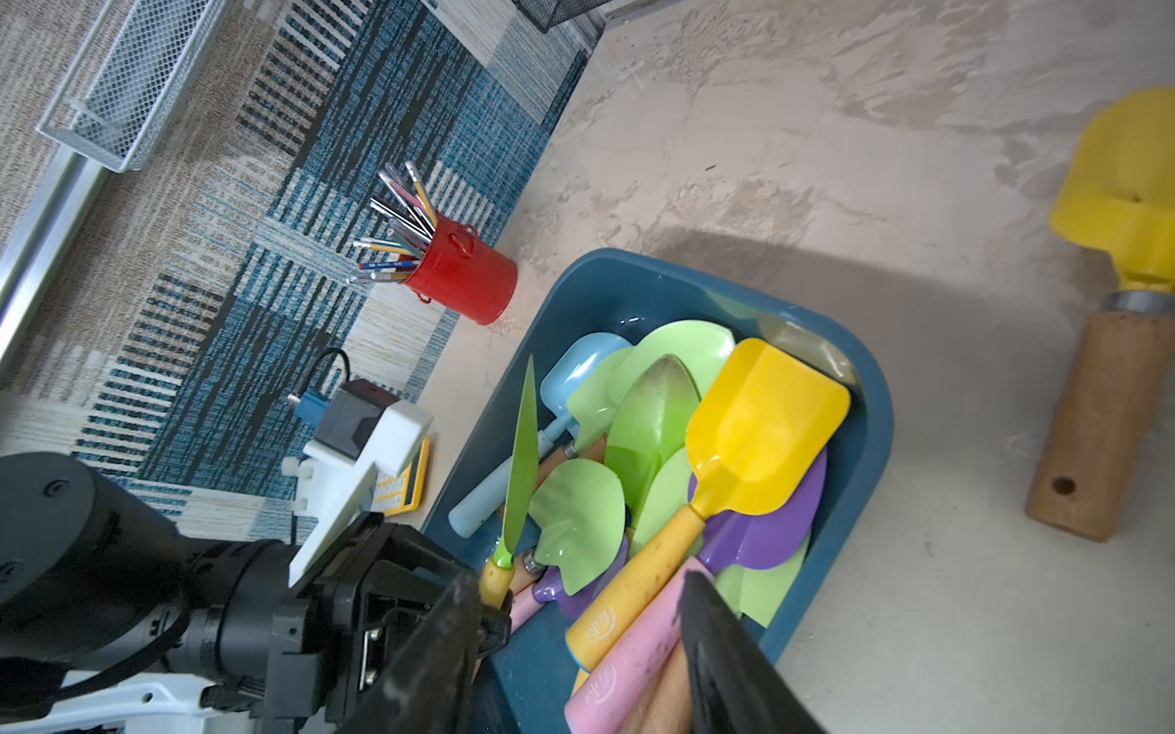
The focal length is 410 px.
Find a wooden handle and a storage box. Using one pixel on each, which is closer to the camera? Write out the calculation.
Wooden handle: pixel (646, 574), depth ~ 23.4 cm
Storage box: pixel (622, 294), depth ~ 32.7 cm
Compare the depths: 23.4 < 32.7
Closer to the camera: wooden handle
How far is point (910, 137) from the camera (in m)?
0.254
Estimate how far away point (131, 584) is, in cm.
17.3
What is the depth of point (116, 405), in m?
0.495
